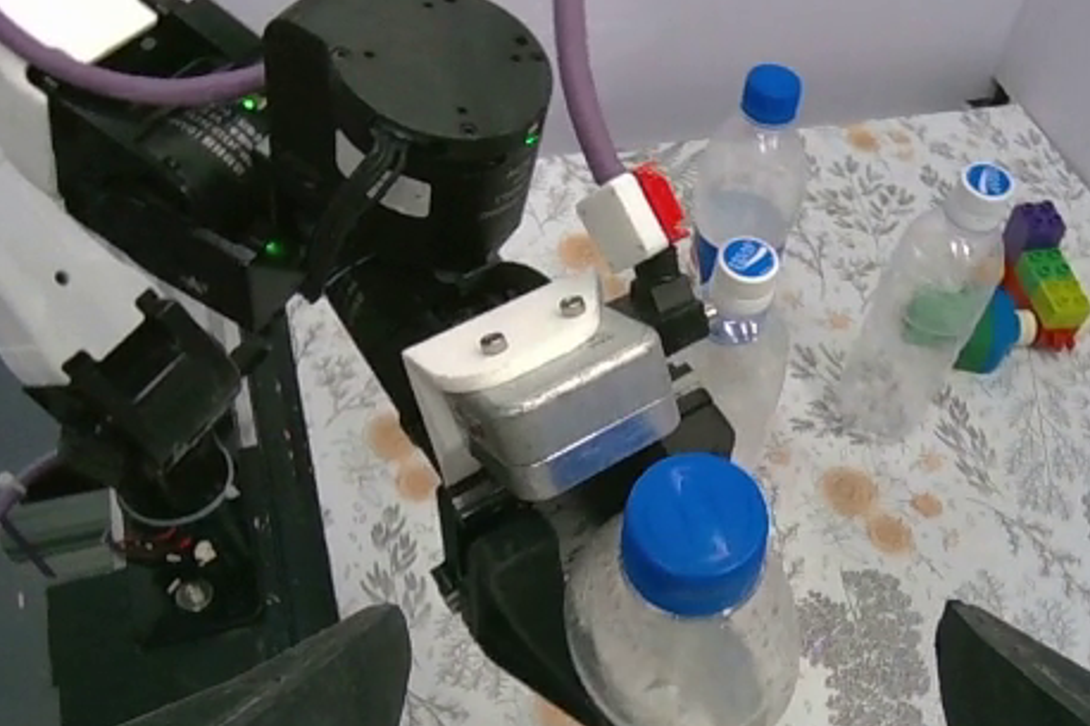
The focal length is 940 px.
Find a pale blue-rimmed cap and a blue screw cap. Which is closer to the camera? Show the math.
Pale blue-rimmed cap: pixel (748, 263), depth ≈ 43.8 cm
Blue screw cap: pixel (696, 520), depth ≈ 18.4 cm
Depths: 18.4 < 43.8
Closer: blue screw cap
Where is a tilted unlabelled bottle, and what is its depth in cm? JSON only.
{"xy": [931, 317], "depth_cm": 55.9}
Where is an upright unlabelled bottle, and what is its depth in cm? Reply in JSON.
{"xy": [741, 365], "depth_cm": 49.0}
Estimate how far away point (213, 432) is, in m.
0.539
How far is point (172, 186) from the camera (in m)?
0.275
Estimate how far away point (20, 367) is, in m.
0.433
